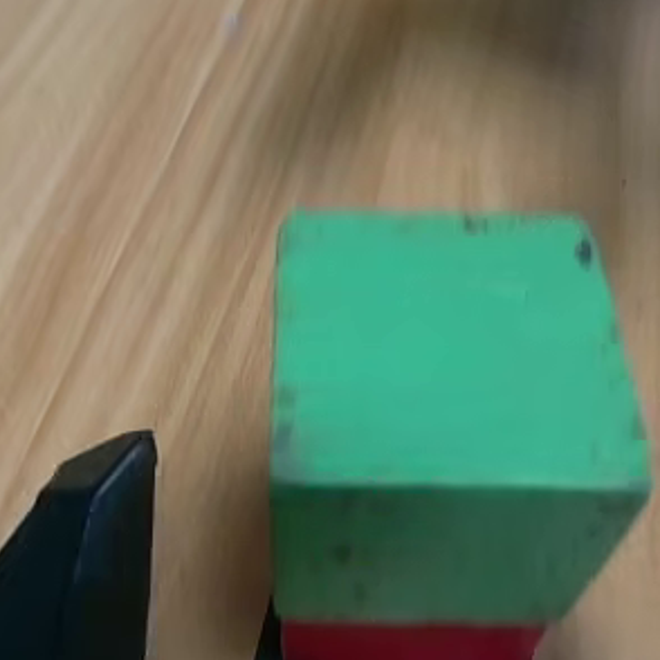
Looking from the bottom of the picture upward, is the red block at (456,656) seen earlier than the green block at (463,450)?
yes
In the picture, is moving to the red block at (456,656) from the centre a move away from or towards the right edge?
towards
